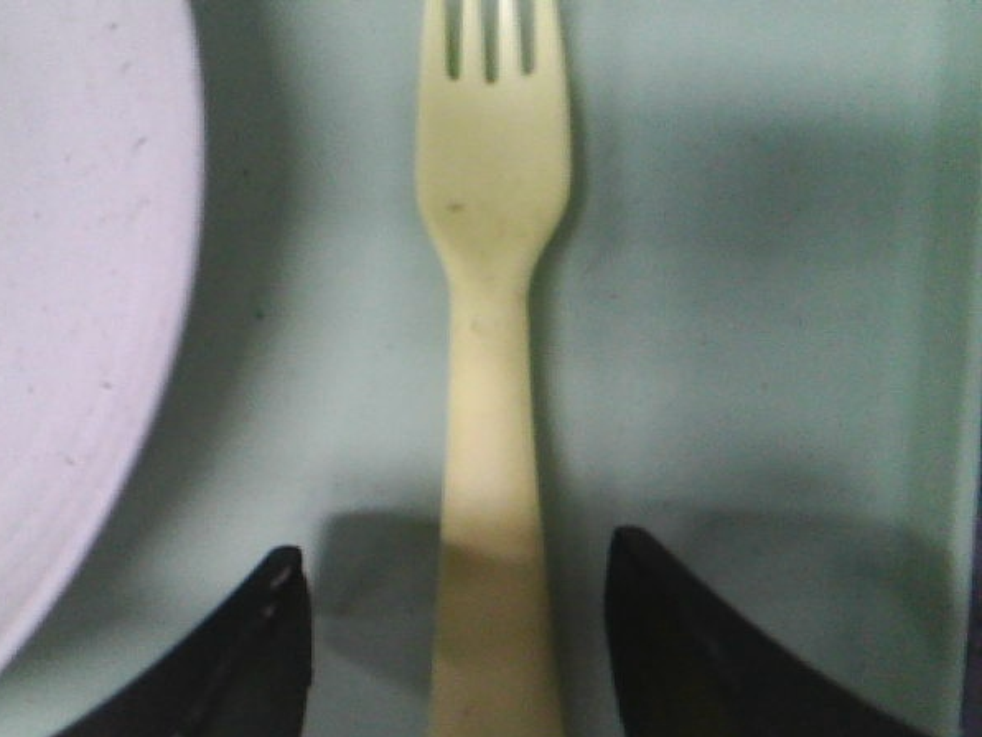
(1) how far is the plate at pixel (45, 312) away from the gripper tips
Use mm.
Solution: around 85 millimeters
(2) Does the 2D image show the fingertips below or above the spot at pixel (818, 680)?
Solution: above
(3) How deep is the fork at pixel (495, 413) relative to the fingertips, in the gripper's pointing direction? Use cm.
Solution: around 1.8 centimeters
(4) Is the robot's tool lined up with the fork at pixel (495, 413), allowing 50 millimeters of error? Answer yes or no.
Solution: yes
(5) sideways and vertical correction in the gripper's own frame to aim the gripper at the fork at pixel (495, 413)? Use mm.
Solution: right 4 millimeters; up 21 millimeters
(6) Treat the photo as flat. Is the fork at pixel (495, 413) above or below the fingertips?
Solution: above
